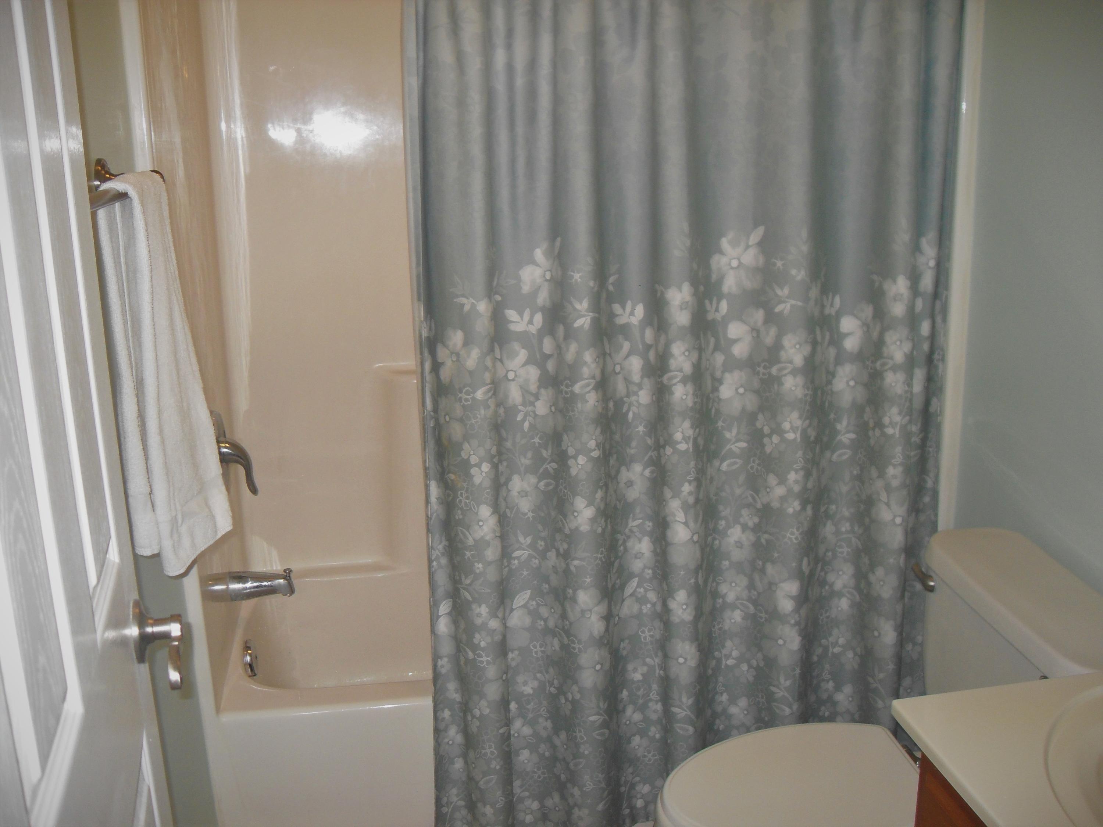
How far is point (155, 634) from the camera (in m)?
1.109
